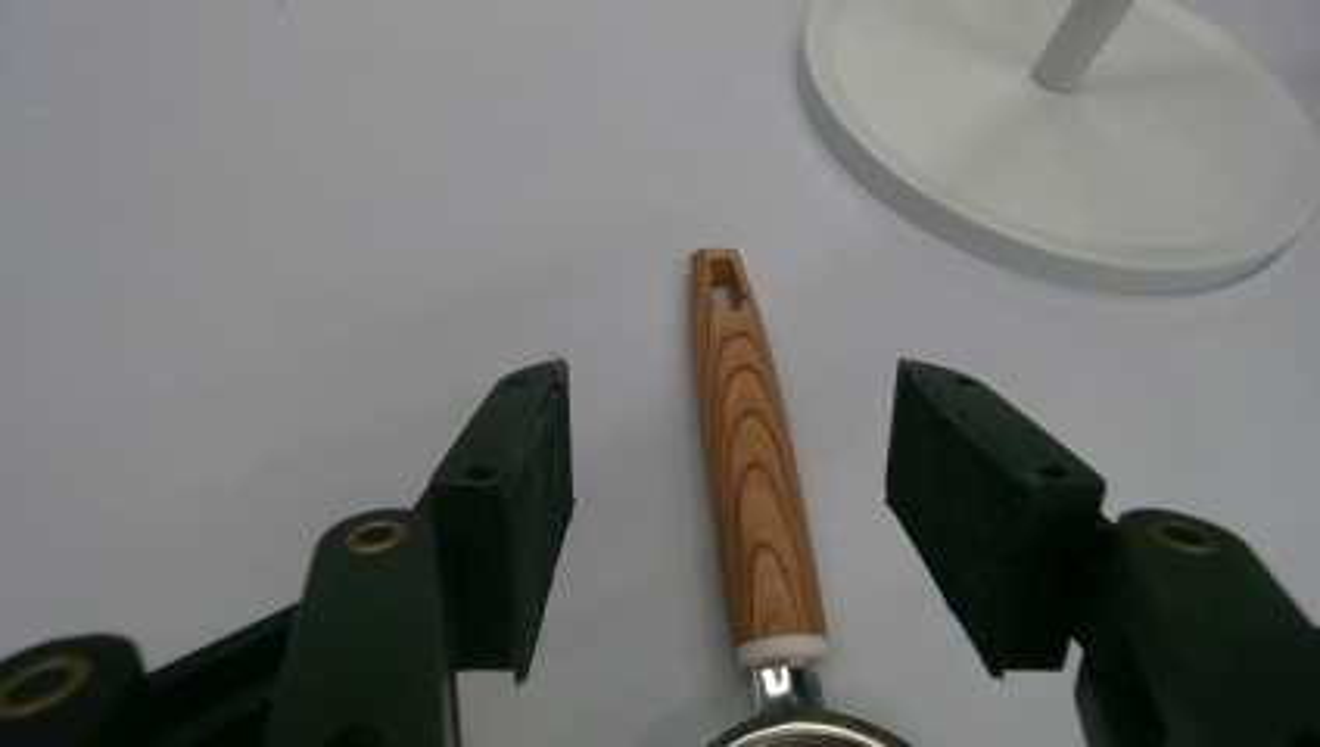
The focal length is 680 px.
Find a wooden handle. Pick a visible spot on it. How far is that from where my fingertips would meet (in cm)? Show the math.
Where the fingertips would meet: pixel (718, 418), depth ≈ 11.4 cm
Wooden handle: pixel (767, 561), depth ≈ 14.8 cm
Ahead = object depth - fingertip depth = 14.8 - 11.4 = 3.4 cm
Right of the fingertips ≈ 1.4 cm
Down from the fingertips ≈ 3.4 cm
Distance = sqrt(ahead^2 + right^2 + down^2) = sqrt(3.4^2 + 1.4^2 + 3.4^2) = 5.0 cm
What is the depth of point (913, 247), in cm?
23.3
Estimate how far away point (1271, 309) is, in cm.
23.1
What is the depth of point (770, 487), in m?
0.160
